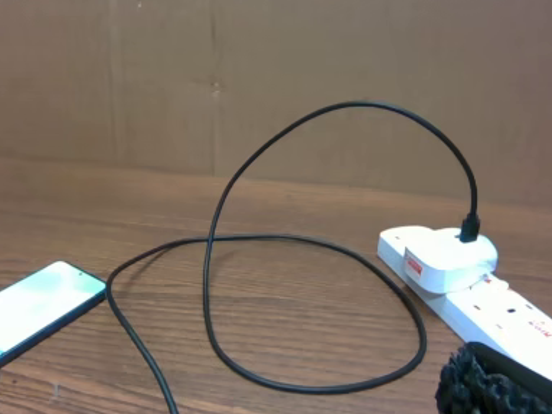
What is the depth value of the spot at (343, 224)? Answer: 0.543 meters
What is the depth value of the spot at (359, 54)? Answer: 0.567 meters
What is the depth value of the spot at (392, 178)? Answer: 0.625 meters
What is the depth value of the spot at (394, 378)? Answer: 0.341 meters
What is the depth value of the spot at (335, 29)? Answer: 0.560 meters
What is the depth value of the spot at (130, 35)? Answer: 0.591 meters
